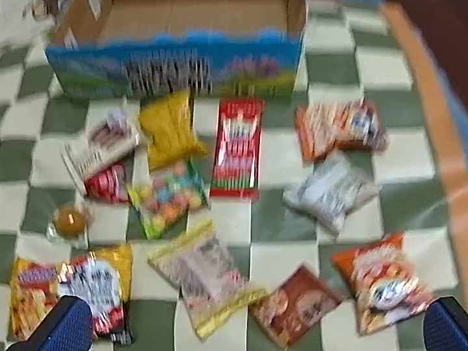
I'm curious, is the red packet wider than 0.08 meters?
no
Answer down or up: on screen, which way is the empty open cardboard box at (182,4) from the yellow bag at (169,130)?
up
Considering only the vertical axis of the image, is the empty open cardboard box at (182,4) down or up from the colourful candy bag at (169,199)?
up
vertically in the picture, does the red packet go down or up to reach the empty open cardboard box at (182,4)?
up
